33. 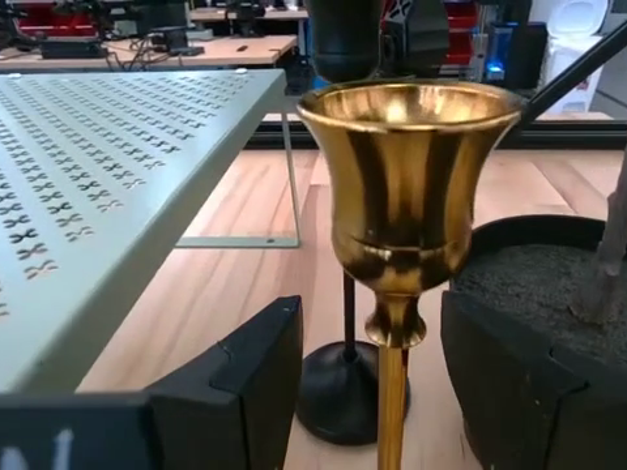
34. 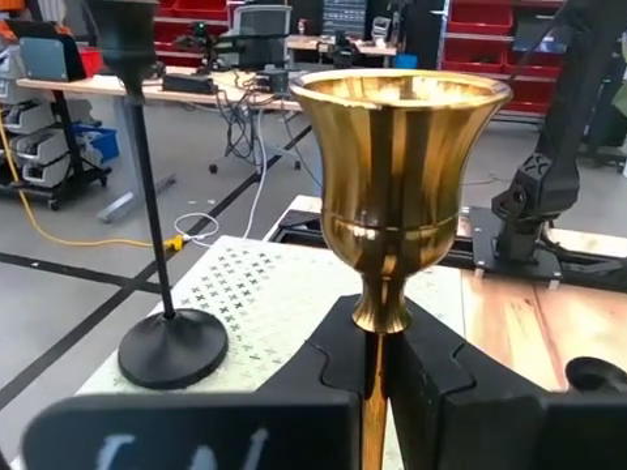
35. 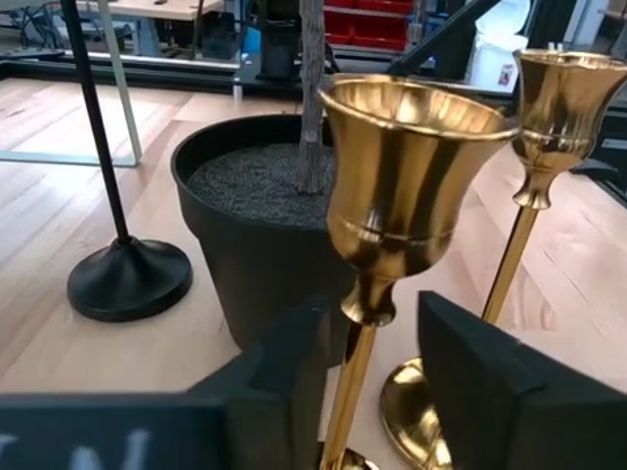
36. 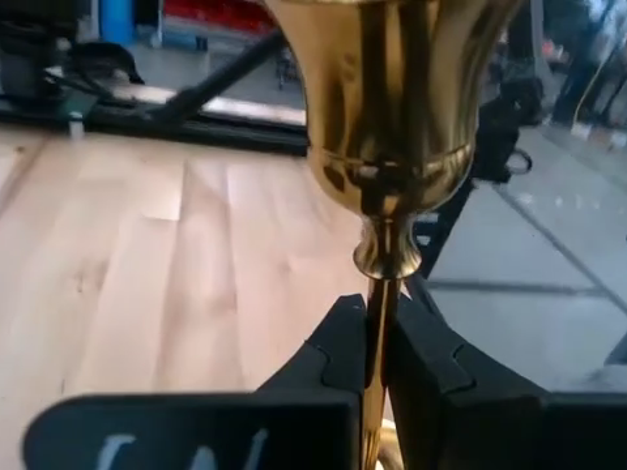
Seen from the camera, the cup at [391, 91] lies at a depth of 6.4 cm.
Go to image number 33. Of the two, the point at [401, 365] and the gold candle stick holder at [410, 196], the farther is the point at [401, 365].
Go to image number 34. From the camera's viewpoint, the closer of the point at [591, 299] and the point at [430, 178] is the point at [430, 178].
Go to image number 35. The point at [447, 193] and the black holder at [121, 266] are 21.9 cm apart.
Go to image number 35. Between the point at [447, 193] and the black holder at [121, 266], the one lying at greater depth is the black holder at [121, 266].
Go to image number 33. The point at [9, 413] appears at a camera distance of 3.6 cm.
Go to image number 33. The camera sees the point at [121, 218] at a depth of 12.0 cm.
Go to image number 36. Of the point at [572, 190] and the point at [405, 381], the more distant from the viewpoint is the point at [572, 190].
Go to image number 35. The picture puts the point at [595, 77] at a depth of 10.5 cm.
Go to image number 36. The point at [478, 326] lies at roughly 163.2 cm from the camera.
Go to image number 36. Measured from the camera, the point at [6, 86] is 45.4 cm away.
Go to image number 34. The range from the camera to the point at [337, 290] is 33.9 cm.
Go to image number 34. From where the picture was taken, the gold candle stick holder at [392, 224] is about 7.4 cm away.
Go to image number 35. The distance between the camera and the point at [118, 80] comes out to 35.0 cm.
